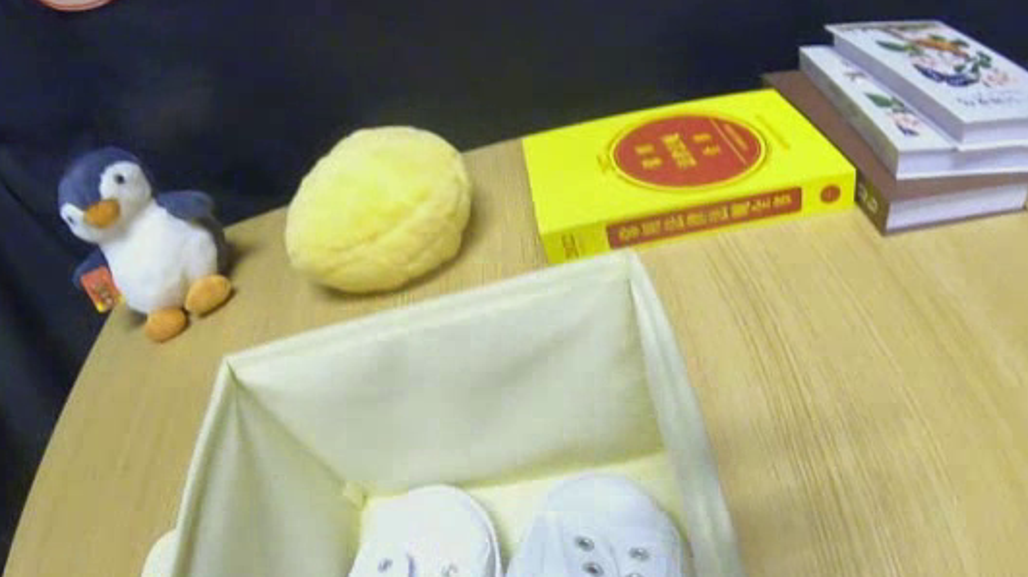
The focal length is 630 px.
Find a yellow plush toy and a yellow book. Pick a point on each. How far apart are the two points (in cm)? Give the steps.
Yellow plush toy: pixel (380, 208), depth ≈ 46.5 cm
Yellow book: pixel (707, 163), depth ≈ 47.8 cm
Offset in the image plane ≈ 26.8 cm
Depth offset = 47.8 - 46.5 = 1.3 cm
Straight-line distance = sqrt(offset in the image plane^2 + depth offset^2) = sqrt(26.8^2 + 1.3^2) = 26.8 cm
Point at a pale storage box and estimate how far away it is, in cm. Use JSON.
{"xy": [510, 386], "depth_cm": 29.3}
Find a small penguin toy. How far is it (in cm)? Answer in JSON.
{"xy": [148, 231], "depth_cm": 56.2}
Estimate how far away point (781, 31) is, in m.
0.600
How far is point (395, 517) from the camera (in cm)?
34.4
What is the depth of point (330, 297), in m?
0.574
